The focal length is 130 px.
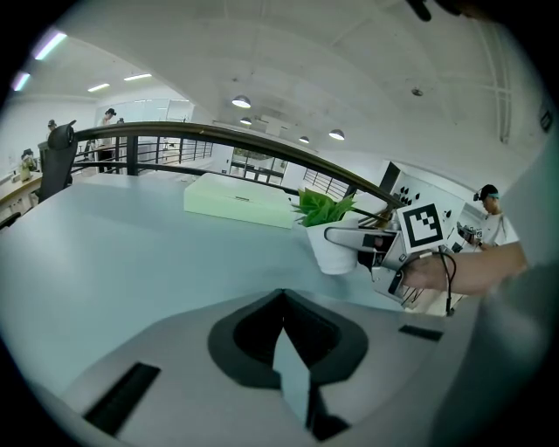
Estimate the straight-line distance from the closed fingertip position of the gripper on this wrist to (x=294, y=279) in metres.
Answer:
0.14

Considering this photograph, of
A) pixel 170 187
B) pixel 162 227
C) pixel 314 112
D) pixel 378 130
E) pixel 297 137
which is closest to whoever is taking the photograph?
pixel 162 227

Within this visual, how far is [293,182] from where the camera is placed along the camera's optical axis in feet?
25.62

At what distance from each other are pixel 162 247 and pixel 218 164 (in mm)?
7810

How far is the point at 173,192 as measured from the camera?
38.4 cm

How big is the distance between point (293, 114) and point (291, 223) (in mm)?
6521

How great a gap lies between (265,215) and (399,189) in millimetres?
6006

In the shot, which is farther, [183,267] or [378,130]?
[378,130]

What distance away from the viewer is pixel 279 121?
5143 mm

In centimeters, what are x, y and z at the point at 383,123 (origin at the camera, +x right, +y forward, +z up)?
(318.0, 283.1, 315.4)

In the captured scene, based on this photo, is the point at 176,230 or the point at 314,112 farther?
the point at 314,112

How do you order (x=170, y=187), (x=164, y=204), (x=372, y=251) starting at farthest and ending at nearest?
(x=170, y=187) → (x=164, y=204) → (x=372, y=251)

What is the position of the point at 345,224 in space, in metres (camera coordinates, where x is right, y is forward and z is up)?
(0.112, 0.211, 0.001)

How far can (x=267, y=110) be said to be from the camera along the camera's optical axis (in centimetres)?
473.3

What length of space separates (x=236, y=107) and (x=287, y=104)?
230.6 cm

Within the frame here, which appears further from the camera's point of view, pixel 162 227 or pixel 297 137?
pixel 297 137

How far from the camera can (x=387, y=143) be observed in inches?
116.44

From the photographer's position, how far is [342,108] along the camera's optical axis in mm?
3305

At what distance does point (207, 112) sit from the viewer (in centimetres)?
407.5

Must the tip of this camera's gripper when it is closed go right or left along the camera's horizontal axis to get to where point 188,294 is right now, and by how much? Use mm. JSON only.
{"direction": "left", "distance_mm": 138}

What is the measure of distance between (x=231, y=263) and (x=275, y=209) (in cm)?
20.4

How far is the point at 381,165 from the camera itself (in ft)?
11.22

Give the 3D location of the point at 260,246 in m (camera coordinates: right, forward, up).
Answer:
(-0.044, 0.298, -0.049)

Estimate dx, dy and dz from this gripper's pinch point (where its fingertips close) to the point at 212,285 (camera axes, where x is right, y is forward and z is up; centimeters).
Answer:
(-11.1, 6.9, -4.0)

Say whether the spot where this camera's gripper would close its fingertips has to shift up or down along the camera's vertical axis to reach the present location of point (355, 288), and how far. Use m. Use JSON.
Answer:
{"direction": "down", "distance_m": 0.092}

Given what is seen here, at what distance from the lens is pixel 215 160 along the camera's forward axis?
6.35 m

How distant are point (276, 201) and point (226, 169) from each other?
301.15 inches
